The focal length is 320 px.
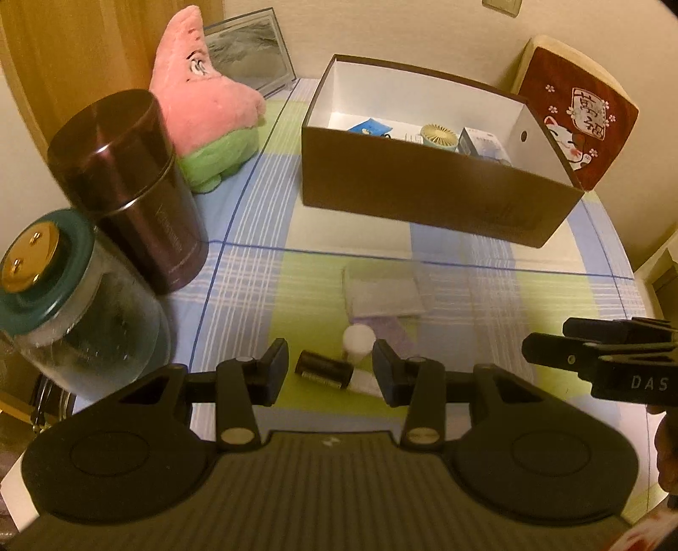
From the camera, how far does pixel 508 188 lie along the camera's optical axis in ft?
0.997

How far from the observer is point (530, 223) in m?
0.341

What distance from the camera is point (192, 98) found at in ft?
0.968

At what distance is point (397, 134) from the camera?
0.488 meters

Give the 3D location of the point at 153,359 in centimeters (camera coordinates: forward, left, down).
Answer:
(22.2, 14.5, 7.4)

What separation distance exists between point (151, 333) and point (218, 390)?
18.0cm

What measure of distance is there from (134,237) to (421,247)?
30.8cm

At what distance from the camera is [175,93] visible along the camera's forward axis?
0.290 metres

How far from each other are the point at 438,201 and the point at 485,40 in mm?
466

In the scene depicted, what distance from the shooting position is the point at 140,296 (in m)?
0.212

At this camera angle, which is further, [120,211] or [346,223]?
[346,223]

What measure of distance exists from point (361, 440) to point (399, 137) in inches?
19.86

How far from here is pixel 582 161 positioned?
1.412 ft

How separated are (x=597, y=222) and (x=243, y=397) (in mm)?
633

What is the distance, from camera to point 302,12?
47.0 centimetres

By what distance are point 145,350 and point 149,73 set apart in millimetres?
342

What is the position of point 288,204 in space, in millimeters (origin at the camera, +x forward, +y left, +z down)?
(391, 52, -82)

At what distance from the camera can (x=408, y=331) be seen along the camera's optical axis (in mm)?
309

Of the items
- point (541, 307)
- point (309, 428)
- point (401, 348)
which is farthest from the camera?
point (541, 307)

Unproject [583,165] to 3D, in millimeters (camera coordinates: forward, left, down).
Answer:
(434, -482, -196)

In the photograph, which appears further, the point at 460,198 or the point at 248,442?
the point at 460,198

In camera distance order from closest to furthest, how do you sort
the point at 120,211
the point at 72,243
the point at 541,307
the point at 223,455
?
the point at 223,455 → the point at 72,243 → the point at 120,211 → the point at 541,307

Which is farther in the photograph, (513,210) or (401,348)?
(513,210)
